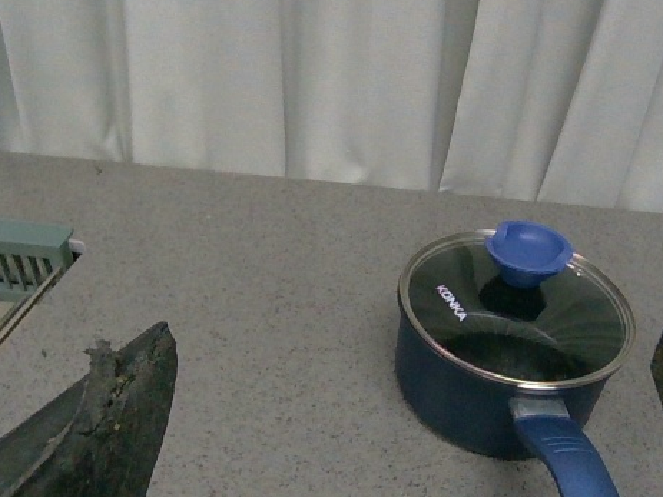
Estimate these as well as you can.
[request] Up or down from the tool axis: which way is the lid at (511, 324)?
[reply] Down.
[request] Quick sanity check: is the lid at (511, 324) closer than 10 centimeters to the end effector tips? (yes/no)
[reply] No.
